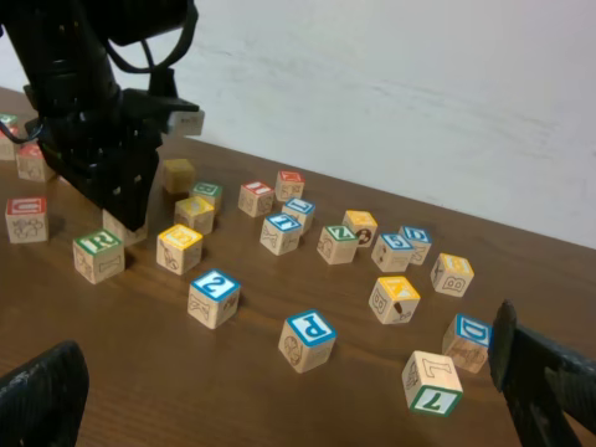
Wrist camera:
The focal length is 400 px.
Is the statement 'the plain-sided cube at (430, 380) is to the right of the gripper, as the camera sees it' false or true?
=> True.
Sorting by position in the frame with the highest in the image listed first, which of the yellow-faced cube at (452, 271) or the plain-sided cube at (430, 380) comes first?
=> The yellow-faced cube.
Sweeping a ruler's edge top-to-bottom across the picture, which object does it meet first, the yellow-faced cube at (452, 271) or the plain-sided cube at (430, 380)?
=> The yellow-faced cube.
